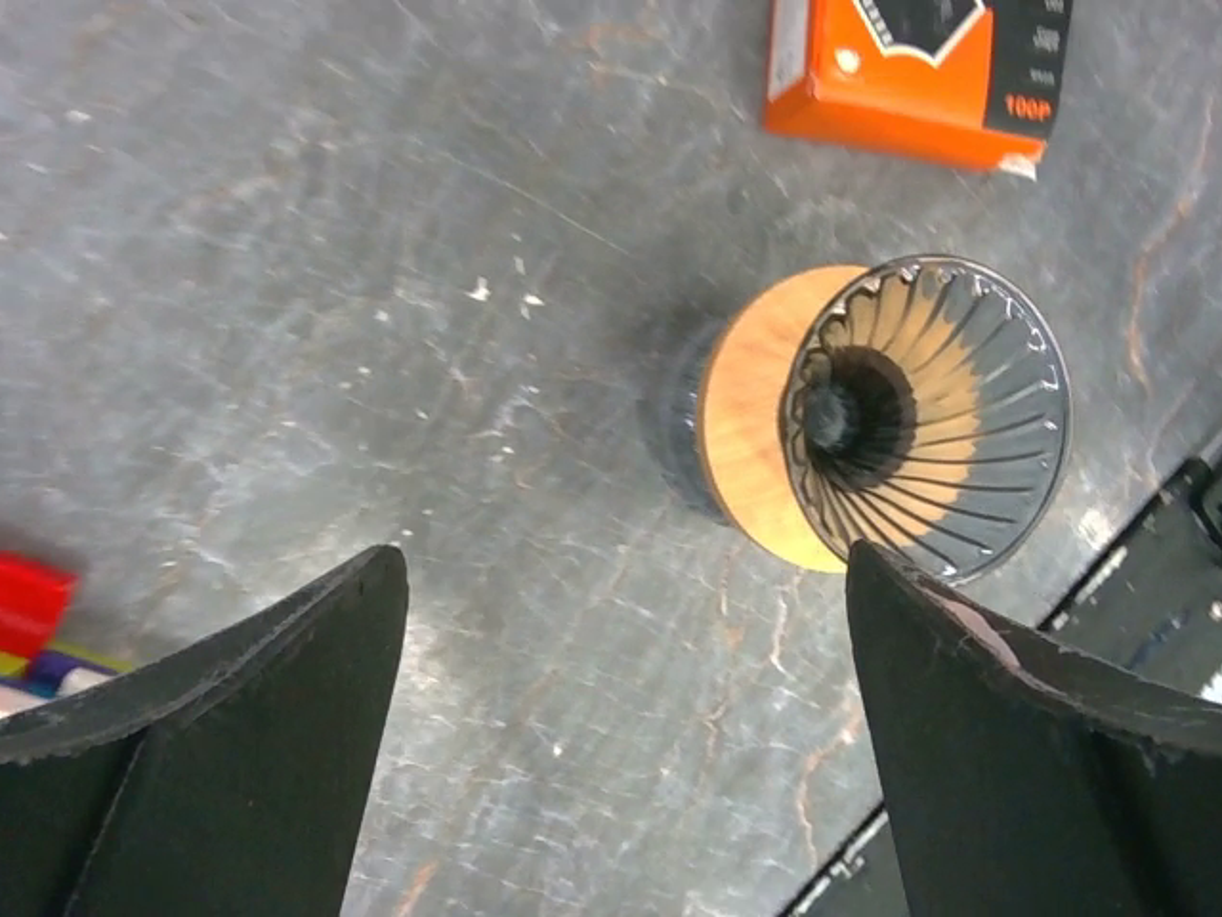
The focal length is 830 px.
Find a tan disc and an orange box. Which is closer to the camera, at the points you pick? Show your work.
Tan disc: pixel (753, 358), depth ≈ 31.3 cm
Orange box: pixel (915, 77), depth ≈ 37.7 cm
Depths: 31.3 < 37.7
Closer to the camera: tan disc
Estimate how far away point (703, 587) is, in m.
0.43
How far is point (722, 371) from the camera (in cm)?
31.0
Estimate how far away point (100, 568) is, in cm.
35.4
